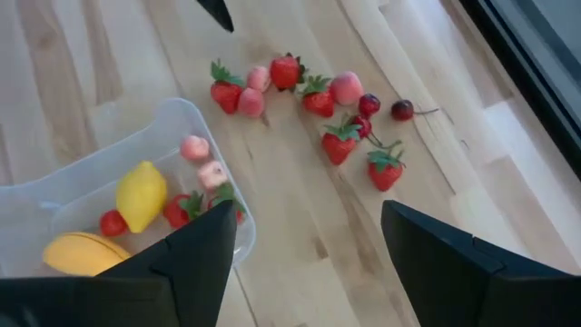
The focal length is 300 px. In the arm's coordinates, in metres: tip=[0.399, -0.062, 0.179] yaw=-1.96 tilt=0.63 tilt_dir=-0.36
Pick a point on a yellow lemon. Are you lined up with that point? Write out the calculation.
Yellow lemon: pixel (141, 194)
Going straight down, the gripper lands at: (303, 231)
Gap right in the picture ≈ -0.142 m
Gap up in the picture ≈ 0.028 m
Picture right, in the arm's axes = (cos(yaw), sin(yaw)) = (cos(-1.96), sin(-1.96)) = (-0.379, -0.925)
Picture up, in the arm's axes = (-sin(yaw), cos(yaw)) = (0.925, -0.379)
Move = gap right × picture right + gap up × picture up = -0.142 × (-0.379, -0.925) + 0.028 × (0.925, -0.379) = (0.080, 0.121) m
New position = tip + move = (0.399, -0.062) + (0.080, 0.121) = (0.479, 0.059) m
Length of the move = √(0.080² + 0.121²) = 0.145 m
Lined up (within 0.02 m)? 0.145 ≥ 0.02, so no
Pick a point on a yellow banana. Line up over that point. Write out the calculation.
Yellow banana: pixel (81, 252)
Going straight down, the gripper lands at: (303, 231)
Gap right in the picture ≈ -0.189 m
Gap up in the picture ≈ -0.021 m
Picture right, in the arm's axes = (cos(yaw), sin(yaw)) = (cos(-1.96), sin(-1.96)) = (-0.379, -0.925)
Picture up, in the arm's axes = (-sin(yaw), cos(yaw)) = (0.925, -0.379)
Move = gap right × picture right + gap up × picture up = -0.189 × (-0.379, -0.925) + (-0.021) × (0.925, -0.379) = (0.052, 0.183) m
New position = tip + move = (0.399, -0.062) + (0.052, 0.183) = (0.451, 0.121) m
Length of the move = √(0.052² + 0.183²) = 0.190 m
Lined up already (within 0.02 m)? 0.190 ≥ 0.02, so no
